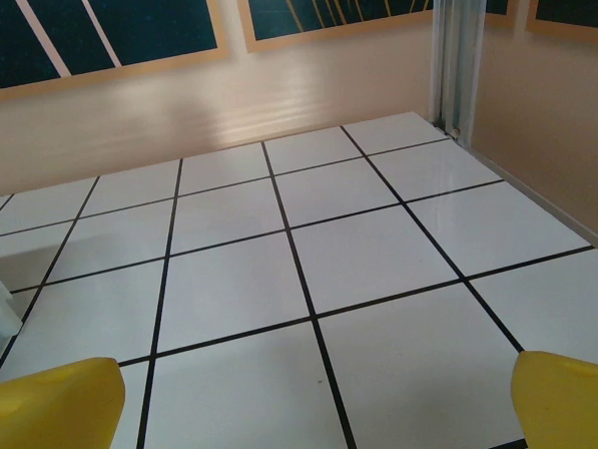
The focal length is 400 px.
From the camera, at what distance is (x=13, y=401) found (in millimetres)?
71

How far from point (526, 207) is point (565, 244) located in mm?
48

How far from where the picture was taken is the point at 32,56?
410 millimetres

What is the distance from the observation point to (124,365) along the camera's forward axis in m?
0.235

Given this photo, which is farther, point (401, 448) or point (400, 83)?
point (400, 83)

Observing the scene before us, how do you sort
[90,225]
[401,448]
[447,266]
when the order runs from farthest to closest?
[90,225]
[447,266]
[401,448]

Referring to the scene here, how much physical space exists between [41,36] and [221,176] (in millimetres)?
227

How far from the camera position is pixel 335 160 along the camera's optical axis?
420mm

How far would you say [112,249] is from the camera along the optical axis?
34.2 cm

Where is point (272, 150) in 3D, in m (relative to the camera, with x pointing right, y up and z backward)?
(-0.030, 0.085, -0.462)

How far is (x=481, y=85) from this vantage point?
0.460 meters

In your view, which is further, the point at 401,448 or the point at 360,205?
the point at 360,205

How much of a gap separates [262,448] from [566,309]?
18.3 centimetres

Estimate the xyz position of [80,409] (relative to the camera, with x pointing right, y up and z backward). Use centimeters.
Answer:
(-4.4, -3.7, -7.8)

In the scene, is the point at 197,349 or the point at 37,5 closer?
the point at 197,349

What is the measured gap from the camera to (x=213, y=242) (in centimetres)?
32.8

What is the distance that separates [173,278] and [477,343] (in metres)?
0.211

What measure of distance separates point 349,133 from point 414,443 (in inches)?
14.32

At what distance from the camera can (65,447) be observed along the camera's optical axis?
0.242ft

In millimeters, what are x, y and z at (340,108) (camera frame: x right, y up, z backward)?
(52, 145, -497)

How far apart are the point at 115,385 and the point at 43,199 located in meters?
0.430

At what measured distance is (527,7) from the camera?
0.371 metres

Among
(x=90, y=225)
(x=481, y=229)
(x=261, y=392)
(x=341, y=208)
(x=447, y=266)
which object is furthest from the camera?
(x=90, y=225)
